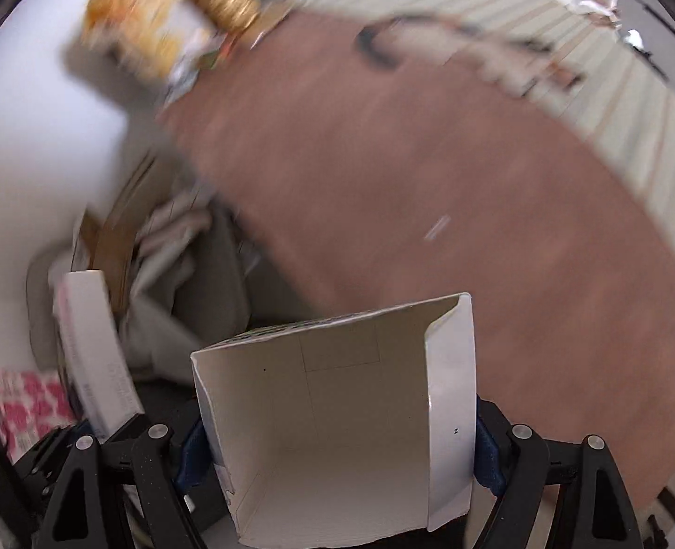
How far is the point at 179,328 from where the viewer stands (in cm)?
55.7

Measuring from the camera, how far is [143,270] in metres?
0.528

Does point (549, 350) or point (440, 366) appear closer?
point (440, 366)

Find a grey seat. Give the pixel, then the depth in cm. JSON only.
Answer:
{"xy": [211, 275], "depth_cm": 63.7}

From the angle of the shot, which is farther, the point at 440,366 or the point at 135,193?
the point at 135,193

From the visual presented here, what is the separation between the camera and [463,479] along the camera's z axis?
0.067 metres

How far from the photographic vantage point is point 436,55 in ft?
0.803

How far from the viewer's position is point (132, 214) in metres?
0.670

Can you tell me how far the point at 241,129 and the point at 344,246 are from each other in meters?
0.202

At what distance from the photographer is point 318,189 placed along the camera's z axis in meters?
0.245

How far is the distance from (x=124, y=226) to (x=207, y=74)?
40.7 cm

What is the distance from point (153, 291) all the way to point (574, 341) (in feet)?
2.412

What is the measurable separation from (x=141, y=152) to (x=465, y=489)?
0.895 meters

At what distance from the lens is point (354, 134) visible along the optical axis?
0.811 ft

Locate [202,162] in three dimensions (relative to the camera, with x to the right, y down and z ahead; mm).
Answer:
(-162, -136, 301)

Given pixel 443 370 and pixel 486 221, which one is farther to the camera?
pixel 486 221

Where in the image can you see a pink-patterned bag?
(29, 402)

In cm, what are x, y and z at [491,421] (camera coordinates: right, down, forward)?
(4.9, 4.6, 7.3)

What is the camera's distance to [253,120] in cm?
29.1

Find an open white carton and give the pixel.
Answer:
(341, 425)
